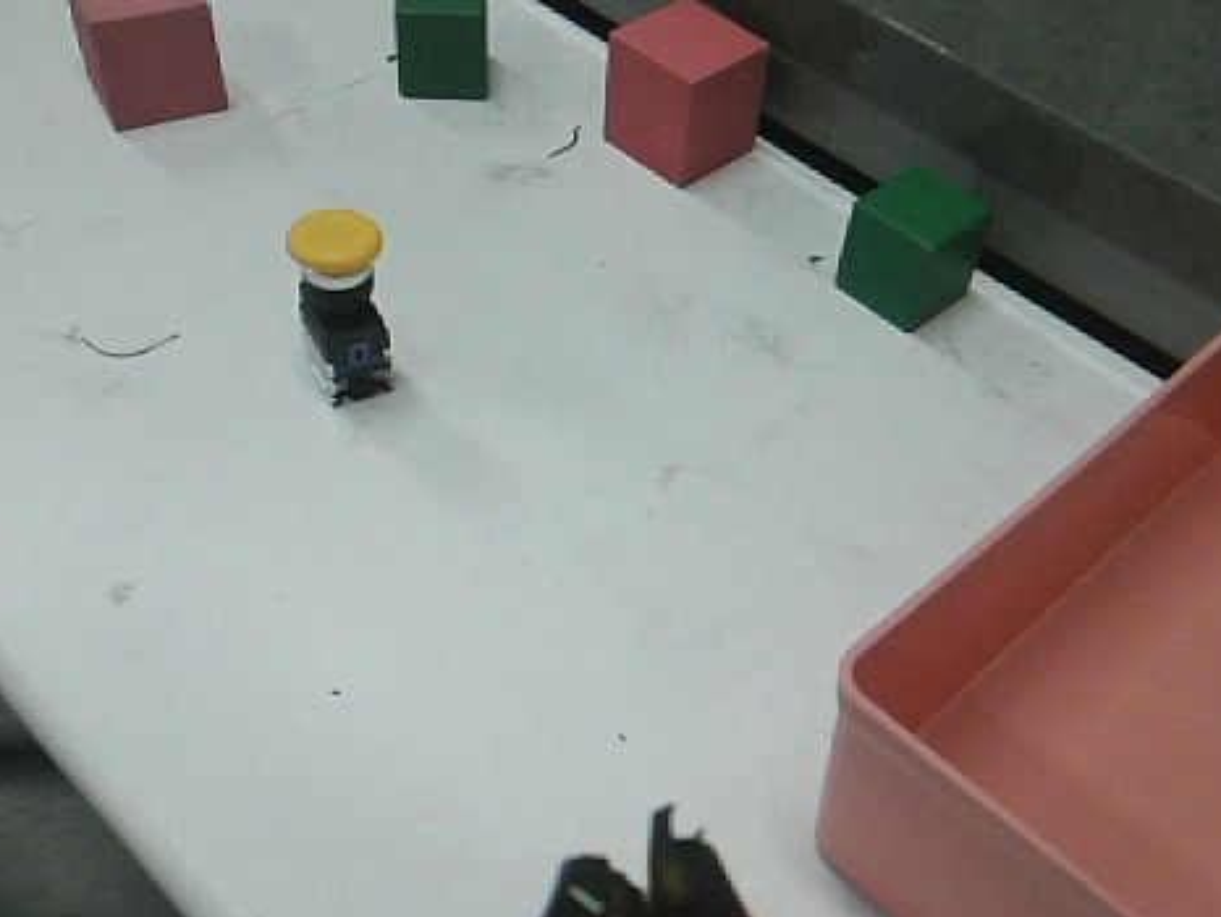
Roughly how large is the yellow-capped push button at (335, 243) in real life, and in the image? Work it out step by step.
Actual span ≈ 3.7 cm
Edge pixels: (286, 243), (381, 243)
Span in pixels = 381 - 286 = 95 px
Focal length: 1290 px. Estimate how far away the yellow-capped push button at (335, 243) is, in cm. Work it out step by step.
Distance from the camera = focal length * actual span / span in pixels = 1290 * 3.7 / 95 = 50.2 cm
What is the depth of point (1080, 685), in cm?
49.6
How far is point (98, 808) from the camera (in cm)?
44.9
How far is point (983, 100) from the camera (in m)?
0.598
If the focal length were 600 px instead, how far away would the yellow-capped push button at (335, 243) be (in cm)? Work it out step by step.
Distance from the camera = focal length * actual span / span in pixels = 600 * 3.7 / 95 = 23.4 cm
